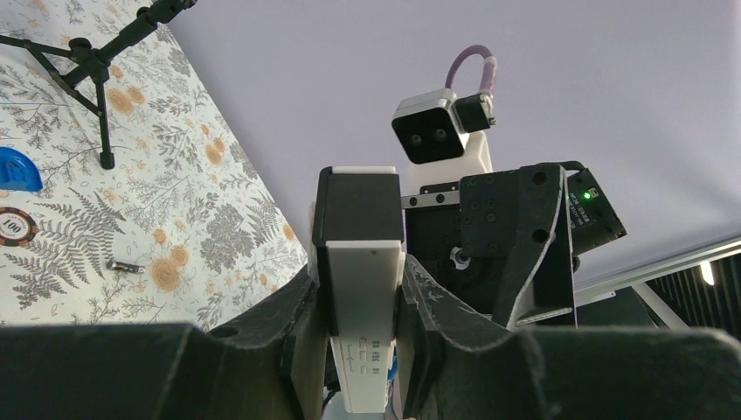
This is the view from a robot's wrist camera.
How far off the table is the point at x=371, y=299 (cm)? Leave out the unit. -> 36.5
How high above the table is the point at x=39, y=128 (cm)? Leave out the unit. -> 0.0
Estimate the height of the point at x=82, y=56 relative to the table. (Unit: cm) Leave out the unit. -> 6.2
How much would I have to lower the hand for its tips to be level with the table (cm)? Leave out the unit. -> 35.6
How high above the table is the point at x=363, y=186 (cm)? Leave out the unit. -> 37.7
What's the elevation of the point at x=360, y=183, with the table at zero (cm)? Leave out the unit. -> 37.7
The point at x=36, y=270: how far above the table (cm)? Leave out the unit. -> 0.0
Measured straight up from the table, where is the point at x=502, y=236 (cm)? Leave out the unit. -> 40.9
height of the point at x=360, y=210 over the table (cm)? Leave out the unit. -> 37.5
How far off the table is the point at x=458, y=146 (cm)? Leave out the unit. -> 40.7
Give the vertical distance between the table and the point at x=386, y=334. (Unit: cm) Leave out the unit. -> 36.0
